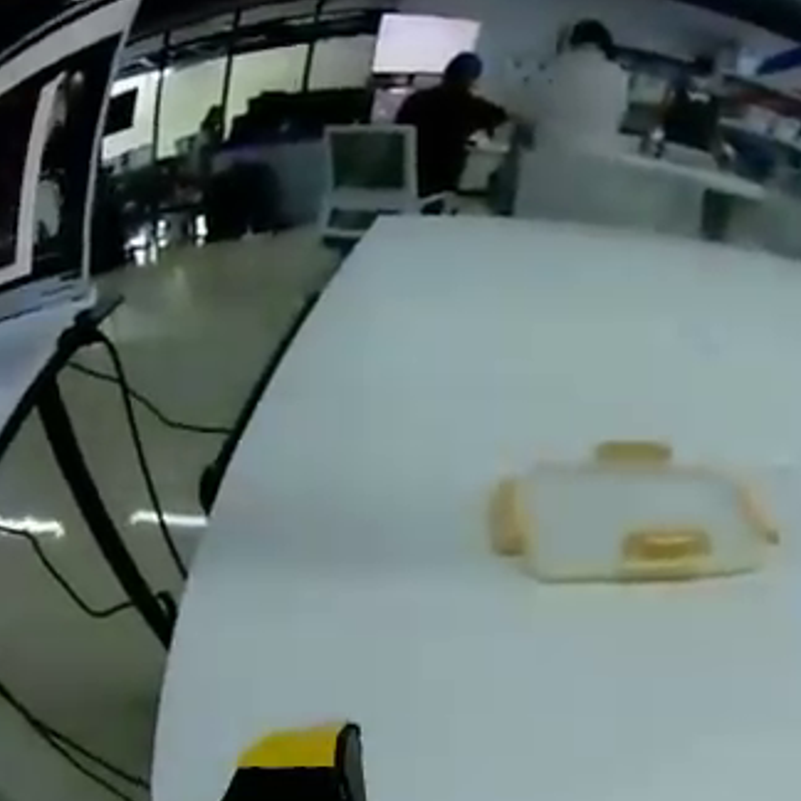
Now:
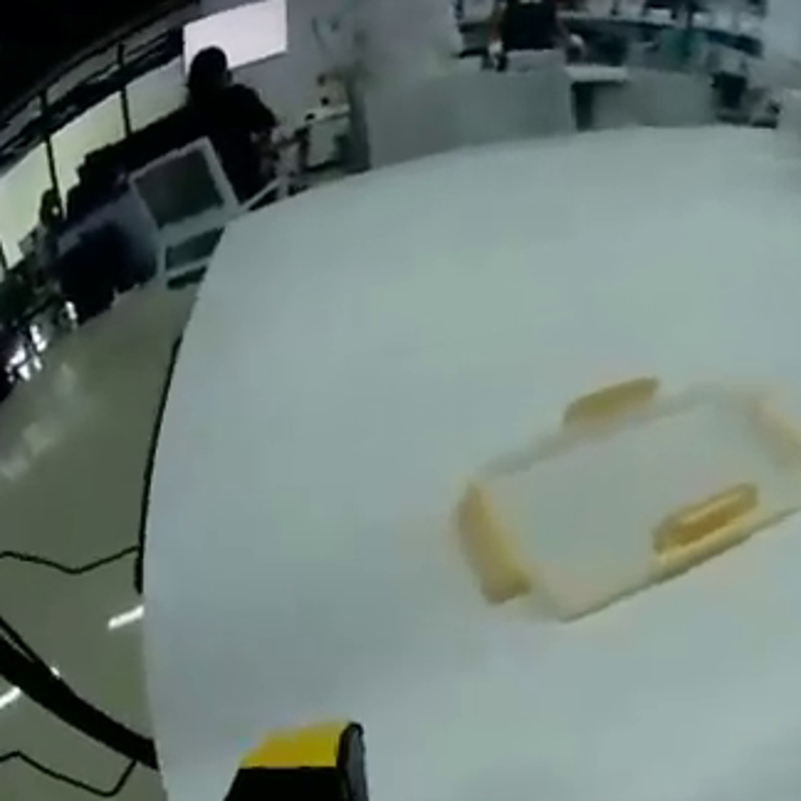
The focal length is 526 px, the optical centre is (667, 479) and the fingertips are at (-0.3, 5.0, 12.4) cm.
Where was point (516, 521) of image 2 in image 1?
[533, 508]
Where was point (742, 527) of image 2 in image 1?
[698, 567]
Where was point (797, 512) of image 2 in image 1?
[747, 573]
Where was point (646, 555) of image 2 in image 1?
[616, 556]
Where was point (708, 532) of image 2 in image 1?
[666, 557]
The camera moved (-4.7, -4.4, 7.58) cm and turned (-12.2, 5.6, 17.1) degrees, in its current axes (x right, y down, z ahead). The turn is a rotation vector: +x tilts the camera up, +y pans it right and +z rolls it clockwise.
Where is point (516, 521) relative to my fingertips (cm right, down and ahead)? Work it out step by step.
Match in image 1: (533, 508)
Lens distortion: small
Corrected for the turn = (533, 508) rotated by (12.2, -5.6, -17.1) degrees = (475, 444)
Parallax in y = 444 − 521 = -77 px
Pixels from centre = 444 − 479 = -35 px
Depth = (focal length × move down − pixels from centre × move ahead) / parallax = (526 × (-4.4) − (-35) × 7.58) / (-77) = (-2314.4 − (-265.3)) / (-77) = -2049.1 / (-77) = 26.6 cm
Right of the camera ≈ -7.8 cm
Down from the camera ≈ 2.2 cm
From the fingertips = (right, down, depth) − fingertips = (-7.8, 2.2, 26.6) − (-0.3, 5.0, 12.4) = (-7.5, -2.8, 14.2) cm
Would closing now pinch that exact spot? no
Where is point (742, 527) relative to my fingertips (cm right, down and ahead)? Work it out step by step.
Match in image 1: (698, 567)
Lens distortion: small
Corrected for the turn = (698, 567) rotated by (12.2, -5.6, -17.1) degrees = (655, 450)
Parallax in x = 655 − 742 = -87 px
Pixels from centre = 655 − 667 = -12 px
Depth = (focal length × move right − pixels from centre × move ahead) / parallax = (526 × (-4.7) − (-12) × 7.58) / (-87) = (-2472.2 − (-90.96)) / (-87) = -2381.24 / (-87) = 27.4 cm
Right of the camera = (x − centre x) × depth / focal length = (742 − 667) × 27.4 / 526 = 3.9 cm
Down from the camera = (y − centre y) × depth / focal length = (527 − 479) × 27.4 / 526 = 2.5 cm
From the fingertips = (right, down, depth) − fingertips = (3.9, 2.5, 27.4) − (-0.3, 5.0, 12.4) = (4.2, -2.5, 15.0) cm
Would closing now pinch that exact spot? no
